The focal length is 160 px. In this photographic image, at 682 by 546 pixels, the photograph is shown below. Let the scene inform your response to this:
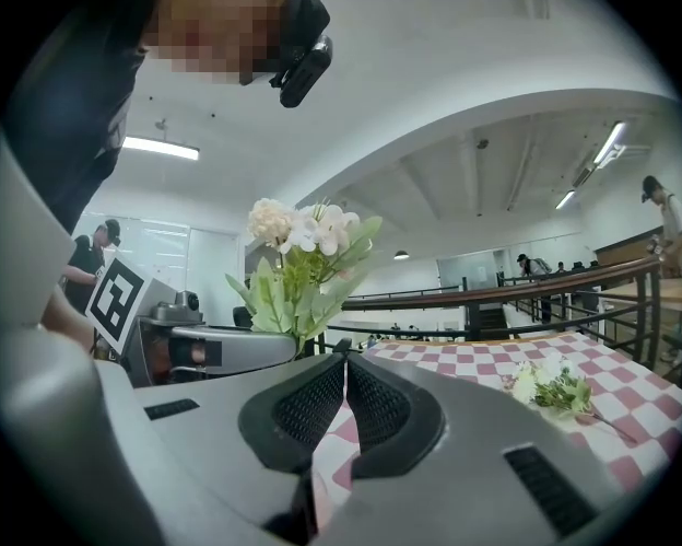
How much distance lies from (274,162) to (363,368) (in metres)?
3.048

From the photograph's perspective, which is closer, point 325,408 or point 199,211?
point 325,408

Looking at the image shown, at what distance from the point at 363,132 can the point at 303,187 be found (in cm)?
94.6

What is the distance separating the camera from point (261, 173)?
8.201 ft

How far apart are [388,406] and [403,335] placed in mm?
1102

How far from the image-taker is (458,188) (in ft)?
10.709

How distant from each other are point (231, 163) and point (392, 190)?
11.072ft

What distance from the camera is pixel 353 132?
4.754ft

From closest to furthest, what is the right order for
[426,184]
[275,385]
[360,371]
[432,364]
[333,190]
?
[275,385], [360,371], [432,364], [333,190], [426,184]

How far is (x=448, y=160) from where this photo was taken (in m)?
2.530

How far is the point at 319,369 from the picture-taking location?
80 millimetres

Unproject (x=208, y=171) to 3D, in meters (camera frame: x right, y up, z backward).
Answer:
(-2.457, 1.860, -2.293)

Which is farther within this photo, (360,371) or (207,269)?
(207,269)

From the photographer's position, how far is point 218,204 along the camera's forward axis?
2.736 metres

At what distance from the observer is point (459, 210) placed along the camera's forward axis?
4111mm

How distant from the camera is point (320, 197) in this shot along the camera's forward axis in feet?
5.976

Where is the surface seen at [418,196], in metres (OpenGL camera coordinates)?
(1.924, 1.924, -3.698)

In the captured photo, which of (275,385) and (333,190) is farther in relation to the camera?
(333,190)

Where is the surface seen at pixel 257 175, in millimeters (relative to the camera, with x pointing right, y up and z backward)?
(-1505, 1735, -2543)

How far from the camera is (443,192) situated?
348.1 cm

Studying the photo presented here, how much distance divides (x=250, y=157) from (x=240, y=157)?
0.602ft

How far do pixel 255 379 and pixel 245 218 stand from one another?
12.553 feet

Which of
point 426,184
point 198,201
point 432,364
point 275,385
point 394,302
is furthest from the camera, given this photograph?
point 426,184
